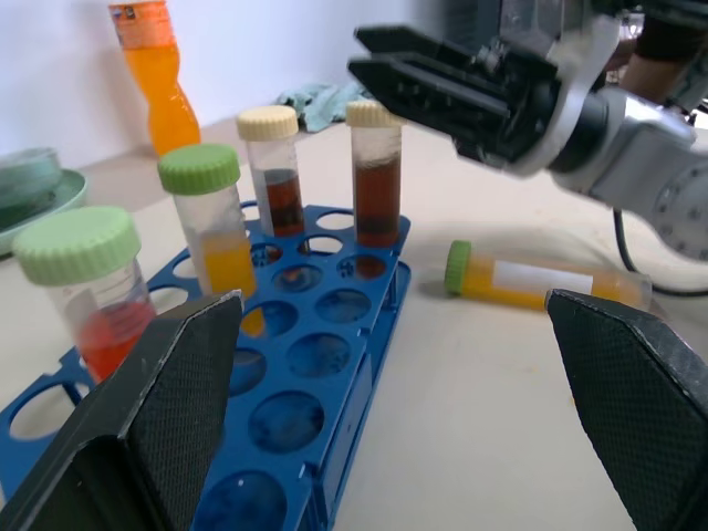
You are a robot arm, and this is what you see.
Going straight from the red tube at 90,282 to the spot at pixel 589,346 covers 5.2 inches.
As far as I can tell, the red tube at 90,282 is 5.1 inches from the camera.
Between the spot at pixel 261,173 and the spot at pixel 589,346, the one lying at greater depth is the spot at pixel 261,173.
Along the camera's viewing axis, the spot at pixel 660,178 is 8.9 inches out.
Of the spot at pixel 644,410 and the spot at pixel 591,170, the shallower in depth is the spot at pixel 644,410.
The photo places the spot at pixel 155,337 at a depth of 2.8 inches.
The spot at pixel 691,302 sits 10.2 inches from the camera.
